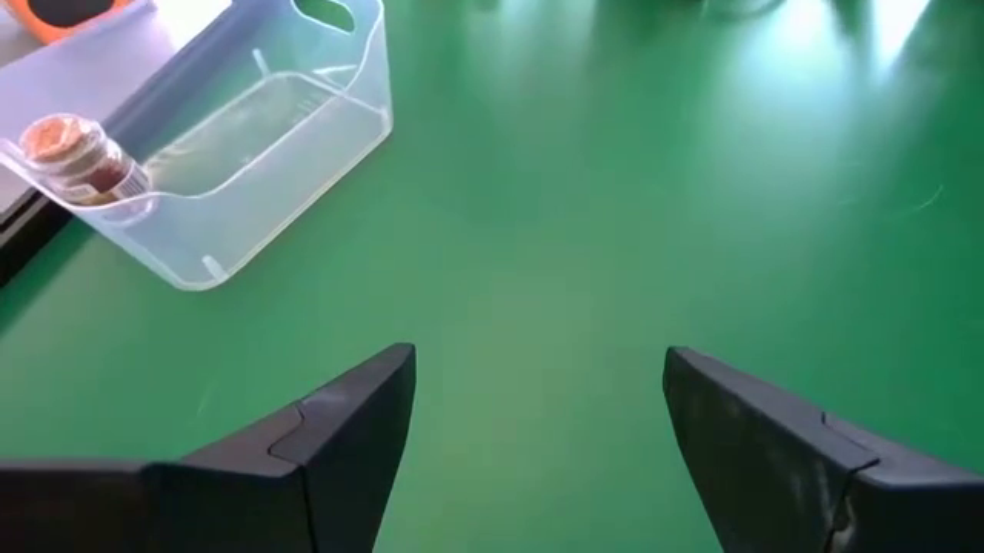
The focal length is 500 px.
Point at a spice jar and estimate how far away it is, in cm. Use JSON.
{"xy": [80, 163], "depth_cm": 26.2}
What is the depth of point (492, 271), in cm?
28.1
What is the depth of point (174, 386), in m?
0.247
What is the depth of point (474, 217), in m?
0.302
